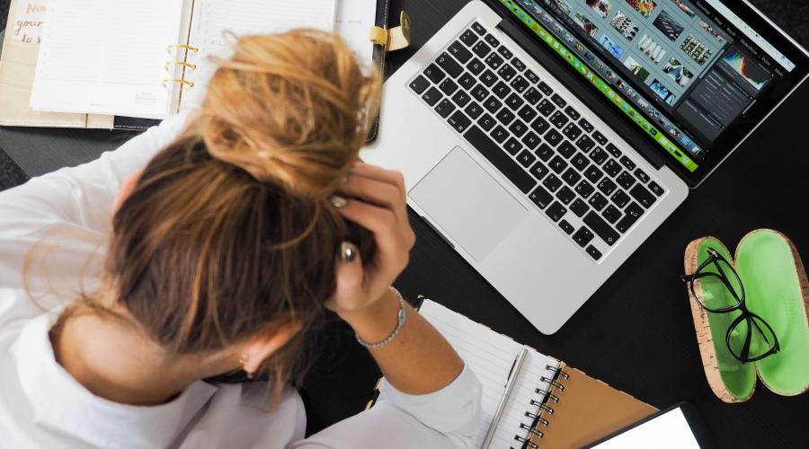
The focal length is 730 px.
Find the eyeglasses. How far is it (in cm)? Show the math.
Pixel: (732, 303)
Edges: (702, 262), (763, 357)
Size in pixels = √((763 - 702)² + (357 - 262)²) = 113 px
Actual size ≈ 11.7 cm
Distance = focal length · actual size / size in pixels = 730 · 11.7 / 113 = 75.6 cm
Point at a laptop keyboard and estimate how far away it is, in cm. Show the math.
Pixel: (537, 140)
Edges: (440, 52), (632, 224)
Size in pixels = √((632 - 440)² + (224 - 52)²) = 258 px
Actual size ≈ 27.7 cm
Distance = focal length · actual size / size in pixels = 730 · 27.7 / 258 = 78.4 cm
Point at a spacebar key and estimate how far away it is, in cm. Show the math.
Pixel: (500, 159)
Edges: (468, 130), (532, 188)
Size in pixels = √((532 - 468)² + (188 - 130)²) = 86 px
Actual size ≈ 9.2 cm
Distance = focal length · actual size / size in pixels = 730 · 9.2 / 86 = 78.1 cm
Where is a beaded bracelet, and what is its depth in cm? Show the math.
Pixel: (395, 330)
Edges: (371, 348), (404, 298)
Size in pixels = √((404 - 371)² + (348 - 298)²) = 60 px
Actual size ≈ 5.4 cm
Distance = focal length · actual size / size in pixels = 730 · 5.4 / 60 = 65.7 cm
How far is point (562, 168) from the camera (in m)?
0.78
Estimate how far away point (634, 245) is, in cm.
76.9
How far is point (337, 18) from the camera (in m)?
0.79
